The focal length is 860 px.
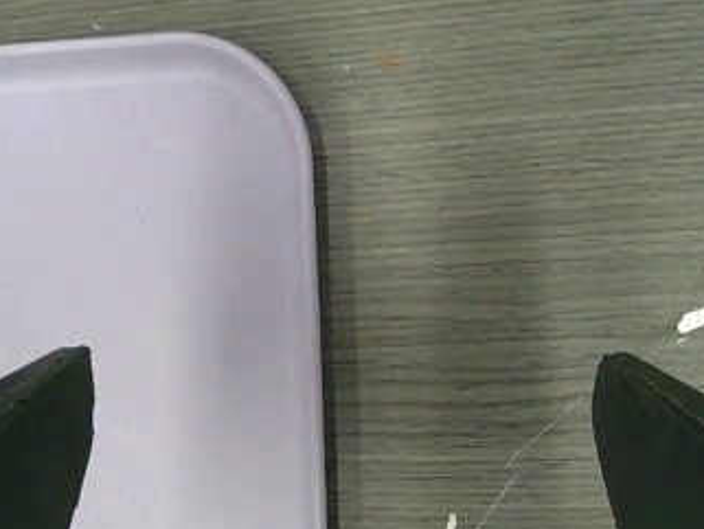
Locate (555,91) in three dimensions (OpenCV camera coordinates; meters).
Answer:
(0.051, -0.043, 0.216)

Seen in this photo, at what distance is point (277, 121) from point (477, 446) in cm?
9.8

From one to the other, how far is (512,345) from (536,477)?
34mm

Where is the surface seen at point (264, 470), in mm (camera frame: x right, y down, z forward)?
(-23, 54, 226)

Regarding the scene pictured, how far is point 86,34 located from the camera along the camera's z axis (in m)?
0.233

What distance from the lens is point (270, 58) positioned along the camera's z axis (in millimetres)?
226

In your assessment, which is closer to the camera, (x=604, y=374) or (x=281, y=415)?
(x=604, y=374)

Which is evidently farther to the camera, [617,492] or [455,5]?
[455,5]

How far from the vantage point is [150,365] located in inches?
9.08

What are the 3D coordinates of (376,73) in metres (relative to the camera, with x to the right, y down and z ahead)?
(0.006, -0.049, 0.222)

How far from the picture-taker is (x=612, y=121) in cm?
21.4

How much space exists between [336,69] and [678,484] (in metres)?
0.145

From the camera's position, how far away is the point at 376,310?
0.732 ft

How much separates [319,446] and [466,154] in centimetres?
8.3

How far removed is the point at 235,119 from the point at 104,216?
0.145 feet

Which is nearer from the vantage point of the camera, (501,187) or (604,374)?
(604,374)

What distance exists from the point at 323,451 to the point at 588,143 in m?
0.103

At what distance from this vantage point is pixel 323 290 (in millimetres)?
225

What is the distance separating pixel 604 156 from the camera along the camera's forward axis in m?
0.214

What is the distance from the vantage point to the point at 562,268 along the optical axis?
216mm

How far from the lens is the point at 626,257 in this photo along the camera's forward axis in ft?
0.701
